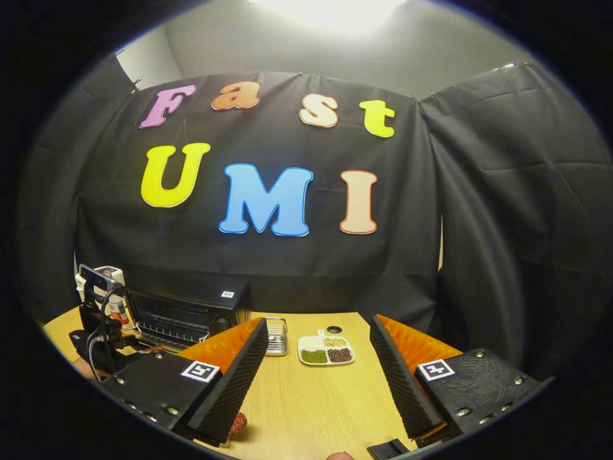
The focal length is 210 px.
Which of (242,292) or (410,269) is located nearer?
(242,292)

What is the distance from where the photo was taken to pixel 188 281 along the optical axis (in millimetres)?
527

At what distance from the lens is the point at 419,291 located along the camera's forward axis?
2.666 feet

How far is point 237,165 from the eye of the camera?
0.767 m

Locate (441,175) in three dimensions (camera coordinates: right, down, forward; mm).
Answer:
(625, -295, 780)

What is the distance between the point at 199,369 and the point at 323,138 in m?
0.936

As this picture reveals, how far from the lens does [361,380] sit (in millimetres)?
353

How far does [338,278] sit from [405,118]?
3.373 feet

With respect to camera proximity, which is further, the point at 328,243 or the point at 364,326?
the point at 328,243

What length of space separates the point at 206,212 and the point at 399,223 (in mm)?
813

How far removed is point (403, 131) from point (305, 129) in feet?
1.728

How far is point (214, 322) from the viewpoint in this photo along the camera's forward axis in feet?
1.316

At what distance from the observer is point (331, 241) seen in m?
0.809

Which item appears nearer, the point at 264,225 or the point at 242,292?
the point at 242,292

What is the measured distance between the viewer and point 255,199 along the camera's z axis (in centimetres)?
77.4

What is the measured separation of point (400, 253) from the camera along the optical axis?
0.824 metres

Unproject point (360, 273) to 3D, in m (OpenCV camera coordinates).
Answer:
(0.223, 0.203, 0.816)
